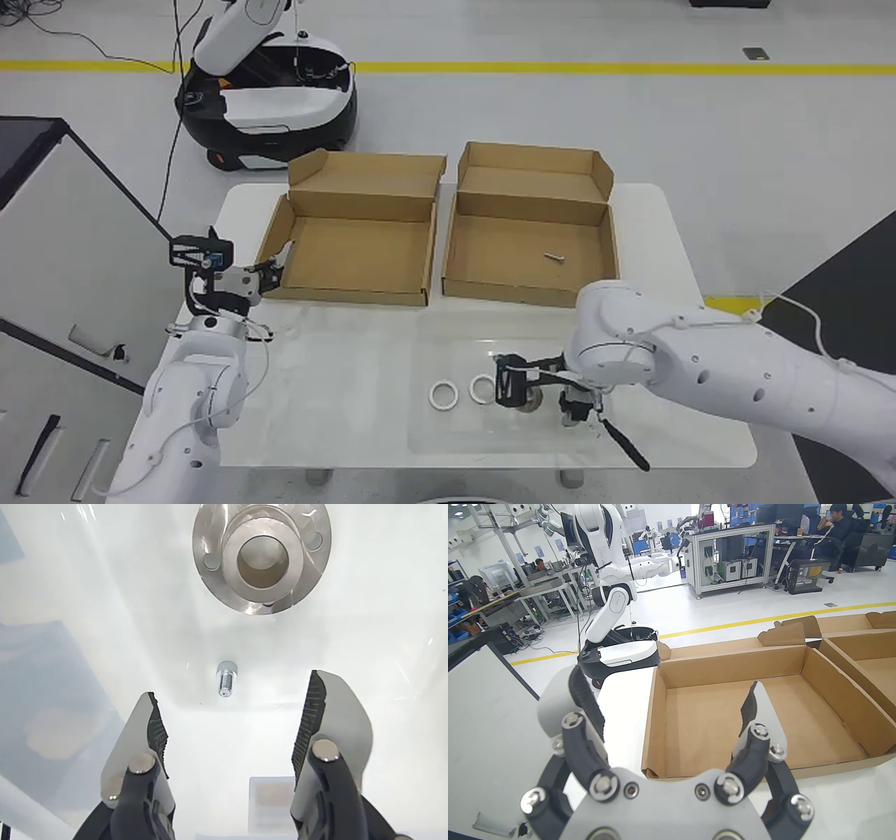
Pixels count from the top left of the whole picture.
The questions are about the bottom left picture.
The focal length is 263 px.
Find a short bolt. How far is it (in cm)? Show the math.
Location: (224, 678)
Endpoints: (221, 696), (230, 660)
Size in the image = sqrt((230 - 221)^2 + (696 - 660)^2) = 37 px
True size: about 2.2 cm
Distance from the camera = focal length * true size / size in the image = 263 * 2.2 / 37 = 15.6 cm
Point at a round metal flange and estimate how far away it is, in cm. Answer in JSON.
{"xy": [261, 538], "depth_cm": 9.3}
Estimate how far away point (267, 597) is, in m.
0.10
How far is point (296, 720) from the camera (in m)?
0.19
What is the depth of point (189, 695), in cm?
17.4
